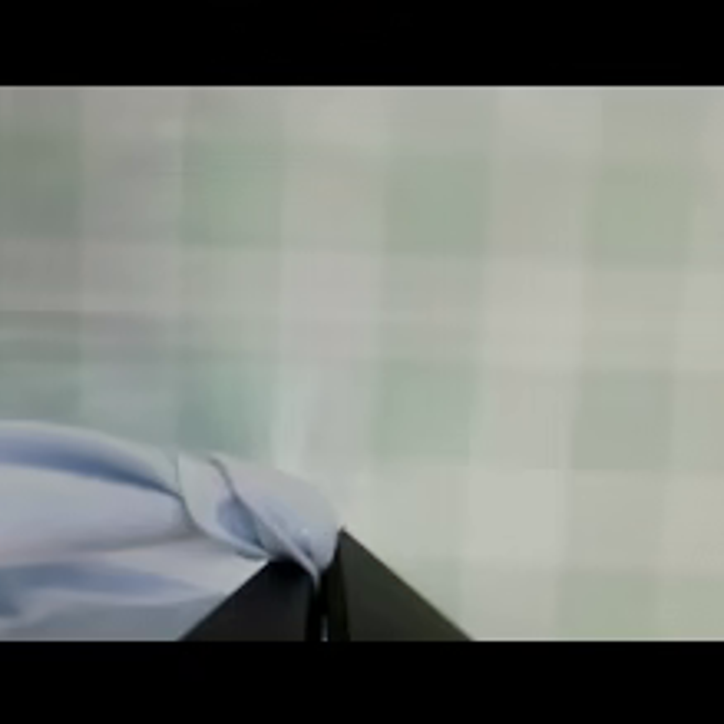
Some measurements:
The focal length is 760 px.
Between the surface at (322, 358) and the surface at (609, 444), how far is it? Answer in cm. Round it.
~12 cm
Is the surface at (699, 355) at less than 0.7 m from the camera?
Yes
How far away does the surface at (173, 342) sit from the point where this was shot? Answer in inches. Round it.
~12 in
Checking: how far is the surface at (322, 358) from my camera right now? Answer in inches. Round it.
~12 in
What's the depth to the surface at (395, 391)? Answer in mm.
~308 mm
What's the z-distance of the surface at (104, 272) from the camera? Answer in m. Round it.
~0.30 m
